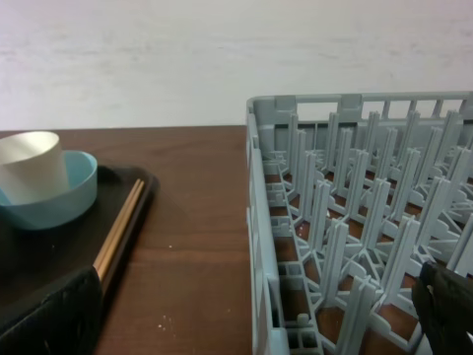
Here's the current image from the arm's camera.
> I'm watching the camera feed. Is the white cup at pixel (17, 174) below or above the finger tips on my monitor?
Above.
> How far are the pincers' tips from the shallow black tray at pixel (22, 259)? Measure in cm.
32.8 cm.
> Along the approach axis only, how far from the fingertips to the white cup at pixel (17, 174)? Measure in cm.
22.1 cm.
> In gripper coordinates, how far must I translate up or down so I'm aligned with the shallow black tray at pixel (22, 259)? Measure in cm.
13.9 cm down.
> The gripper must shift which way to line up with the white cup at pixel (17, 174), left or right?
Left.
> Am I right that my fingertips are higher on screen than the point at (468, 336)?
Yes.
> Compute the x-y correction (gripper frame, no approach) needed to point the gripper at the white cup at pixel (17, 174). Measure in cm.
24.1 cm left, 6.1 cm down.
